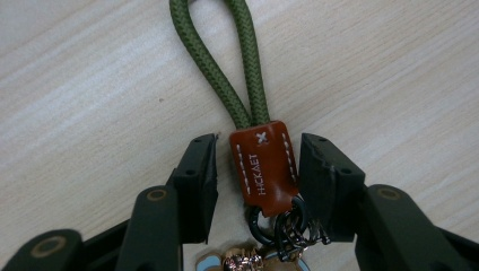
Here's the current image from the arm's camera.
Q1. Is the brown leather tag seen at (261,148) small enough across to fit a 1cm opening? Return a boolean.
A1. False

